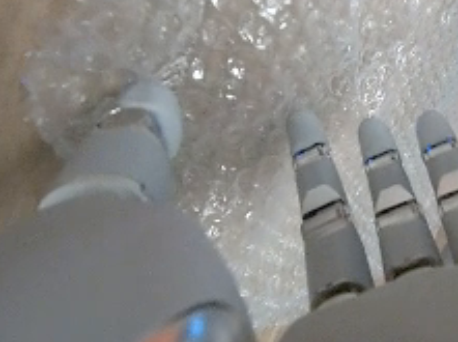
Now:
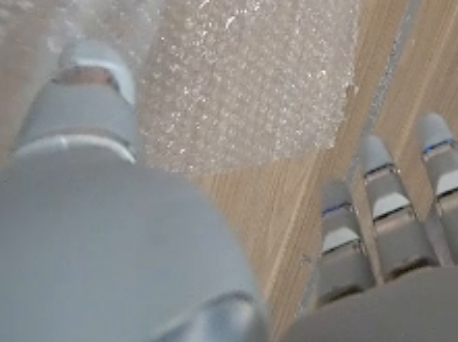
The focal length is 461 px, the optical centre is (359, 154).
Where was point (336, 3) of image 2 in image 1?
[374, 36]
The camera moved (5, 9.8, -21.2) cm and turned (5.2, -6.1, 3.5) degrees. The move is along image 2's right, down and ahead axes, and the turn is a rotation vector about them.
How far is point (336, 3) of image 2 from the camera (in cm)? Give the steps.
Same point in image 1: (374, 36)
Lens distortion: small, but non-square pixels can throw off triangulation
Depth by eye ≈ 43.5 cm
